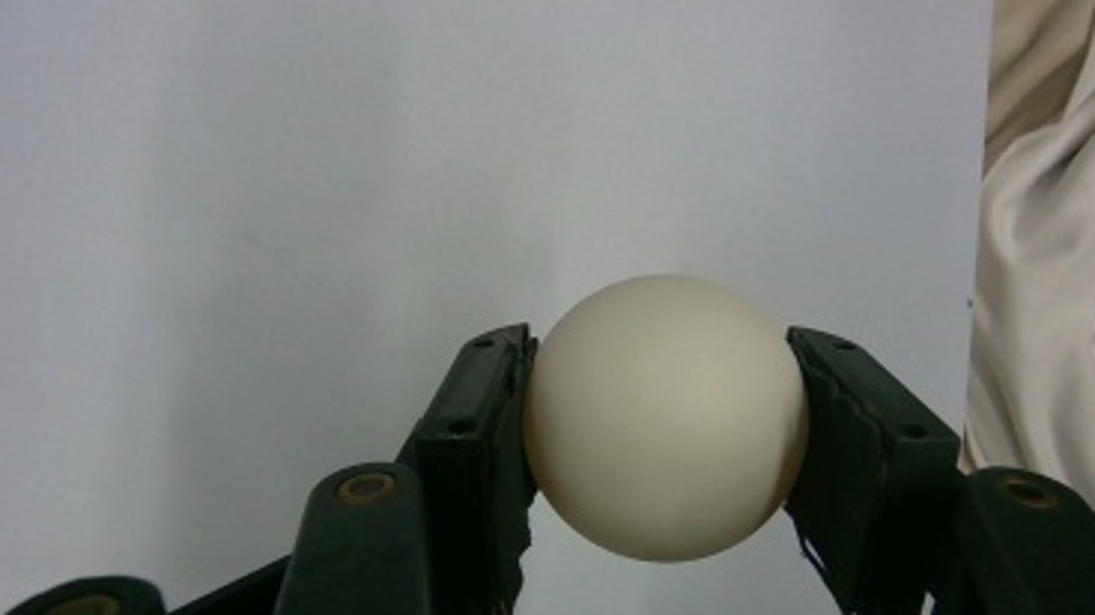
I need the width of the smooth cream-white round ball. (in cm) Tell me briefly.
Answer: My estimate is 3.3 cm.
